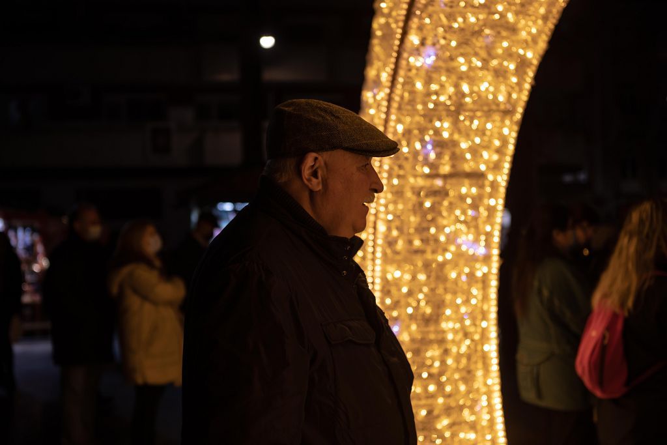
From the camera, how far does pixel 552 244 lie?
4.57m

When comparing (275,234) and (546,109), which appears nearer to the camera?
(275,234)

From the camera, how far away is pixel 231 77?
25000 millimetres

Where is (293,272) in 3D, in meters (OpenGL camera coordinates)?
(-0.09, -0.11, -1.71)

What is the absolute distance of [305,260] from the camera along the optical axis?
1768 mm

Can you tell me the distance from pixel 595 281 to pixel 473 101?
2754 mm

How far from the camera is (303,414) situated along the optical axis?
159cm

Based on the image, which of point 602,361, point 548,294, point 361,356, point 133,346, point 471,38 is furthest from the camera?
point 133,346

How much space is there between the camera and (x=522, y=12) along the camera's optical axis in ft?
9.35

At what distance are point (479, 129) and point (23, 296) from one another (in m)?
12.4

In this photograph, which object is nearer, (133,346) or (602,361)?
(602,361)

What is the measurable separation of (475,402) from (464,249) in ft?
1.98

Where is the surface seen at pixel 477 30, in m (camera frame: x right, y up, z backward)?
(0.52, 0.69, -2.80)

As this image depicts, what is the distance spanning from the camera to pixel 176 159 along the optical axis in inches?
977

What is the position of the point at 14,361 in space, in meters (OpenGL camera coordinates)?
(-4.62, -2.01, -11.19)

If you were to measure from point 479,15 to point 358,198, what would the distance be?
4.14ft

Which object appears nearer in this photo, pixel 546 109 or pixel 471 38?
pixel 471 38

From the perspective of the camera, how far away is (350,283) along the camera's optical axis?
187 centimetres

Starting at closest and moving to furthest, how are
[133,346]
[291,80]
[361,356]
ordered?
[361,356] → [133,346] → [291,80]

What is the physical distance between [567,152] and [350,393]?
27372 millimetres

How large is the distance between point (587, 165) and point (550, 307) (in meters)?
25.5

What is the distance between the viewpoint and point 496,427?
9.98ft

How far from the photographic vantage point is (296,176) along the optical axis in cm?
180
